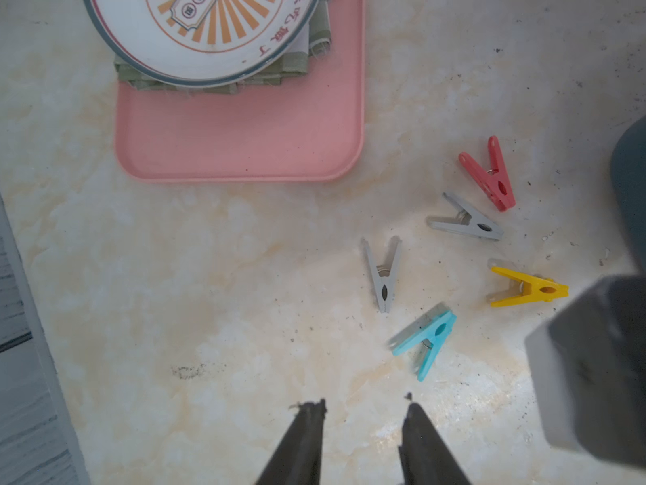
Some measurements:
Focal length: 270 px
<question>How far am I from the light-blue clothespin located at (427, 342), measured at the fingertips? Answer in centimetres.</question>
<answer>approximately 13.4 cm</answer>
<question>How does the arm need to move the fingertips, in the gripper frame, to reach the red clothespin located at (488, 179)? Answer in centimetres.</question>
<answer>10.6 cm right; 4.2 cm up; 15.1 cm forward</answer>
<question>how far till the fingertips are even with the plate located at (208, 34)
Answer in centimetres.</question>
<answer>approximately 22.0 cm</answer>
<question>What's the left-right, up-down, front-back correction to get the jaws on the tray located at (241, 129)? Answer in centimetres.</question>
<answer>9.7 cm left; 7.2 cm up; 19.7 cm forward</answer>
<question>How much lateral travel brings the tool tip in line with the yellow clothespin located at (529, 289)? Answer in centimetres.</question>
<answer>13.5 cm right</answer>
